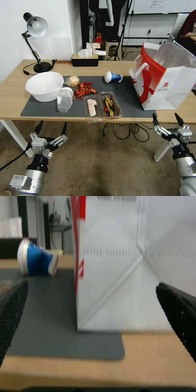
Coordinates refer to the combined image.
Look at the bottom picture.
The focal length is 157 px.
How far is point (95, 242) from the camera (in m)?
0.216
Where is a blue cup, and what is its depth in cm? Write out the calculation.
Position in the image: (36, 257)
Edges: (17, 253), (58, 267)
Apparent span = sqrt((58 - 17)^2 + (267 - 253)^2) = 43 px
Real span ≈ 12.9 cm
Distance from the camera = focal length * real span / apparent span = 157 * 12.9 / 43 = 47.1 cm
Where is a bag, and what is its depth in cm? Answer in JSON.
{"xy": [123, 242], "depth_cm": 21.6}
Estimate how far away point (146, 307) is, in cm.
22.9
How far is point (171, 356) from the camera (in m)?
0.202
